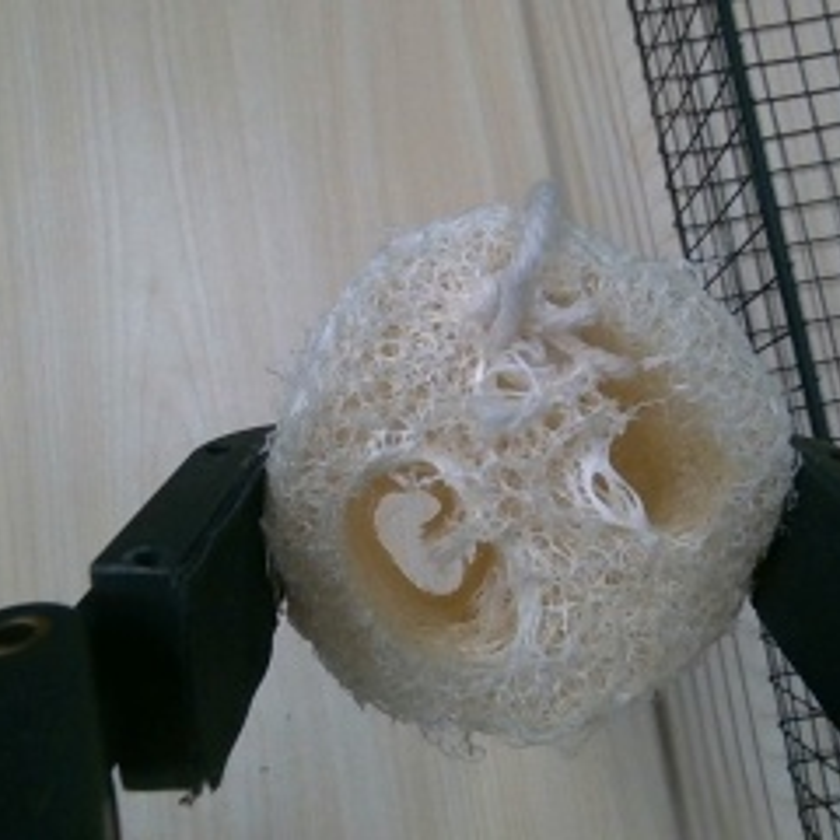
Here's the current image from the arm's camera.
- Does a 2 cm opening suffice to grasp the pale round loofah sponge at (533, 460) across its width? Write 1 for yes and 0 for no.
- 0
- What depth would a depth sensor at the camera report for the pale round loofah sponge at (533, 460), in cm? Roughly is fine.
- approximately 7 cm
